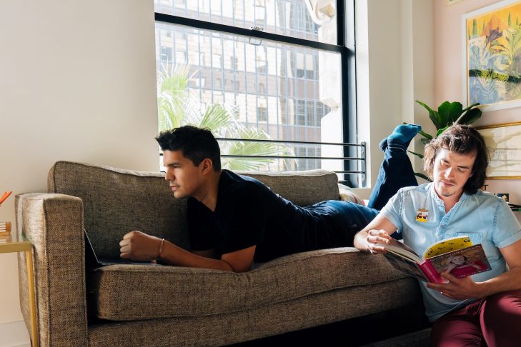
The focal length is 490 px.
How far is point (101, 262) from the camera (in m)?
1.450
